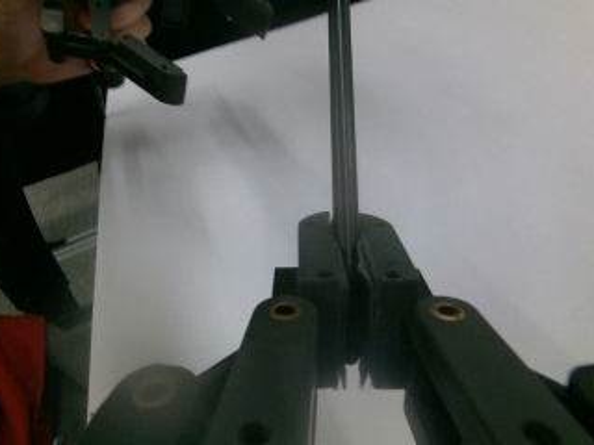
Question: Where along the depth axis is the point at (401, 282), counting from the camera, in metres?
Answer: Roughly 0.074 m from the viewpoint.

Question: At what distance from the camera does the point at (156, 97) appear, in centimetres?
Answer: About 22.0 cm.

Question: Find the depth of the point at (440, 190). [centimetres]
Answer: Depth: 23.7 cm.

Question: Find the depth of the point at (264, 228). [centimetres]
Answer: Roughly 24.6 cm from the viewpoint.

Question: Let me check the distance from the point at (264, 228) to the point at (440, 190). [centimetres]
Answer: About 10.8 cm.

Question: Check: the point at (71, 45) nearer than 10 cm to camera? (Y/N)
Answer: N.

